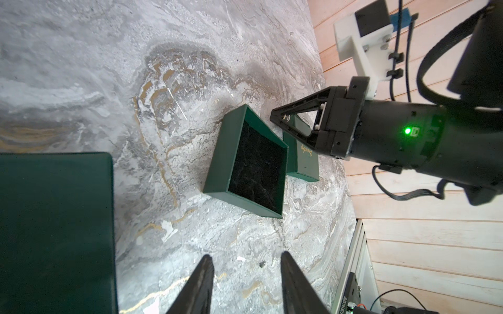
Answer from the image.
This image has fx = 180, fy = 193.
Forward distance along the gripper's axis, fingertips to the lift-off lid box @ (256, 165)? Close to 10.1 cm.
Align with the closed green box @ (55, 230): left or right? Hmm, left.
